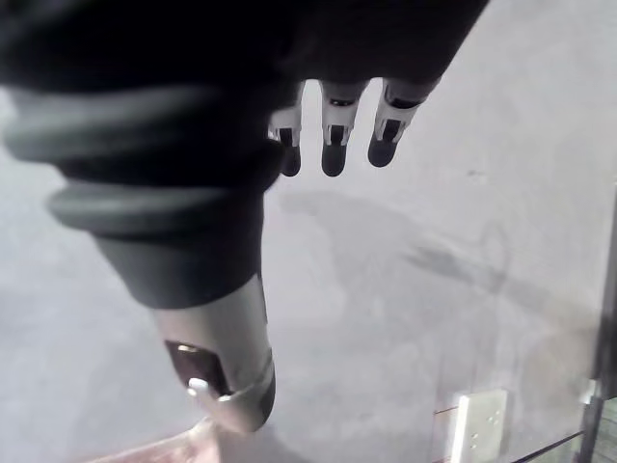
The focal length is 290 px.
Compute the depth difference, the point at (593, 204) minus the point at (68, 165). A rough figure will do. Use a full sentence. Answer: The range offset of the point at (593, 204) beyond the point at (68, 165) is 507 mm.
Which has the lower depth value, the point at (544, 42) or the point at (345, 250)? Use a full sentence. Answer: Depth-wise, of the point at (544, 42) and the point at (345, 250), the nearer is the point at (345, 250).
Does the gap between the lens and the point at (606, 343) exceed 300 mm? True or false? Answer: True
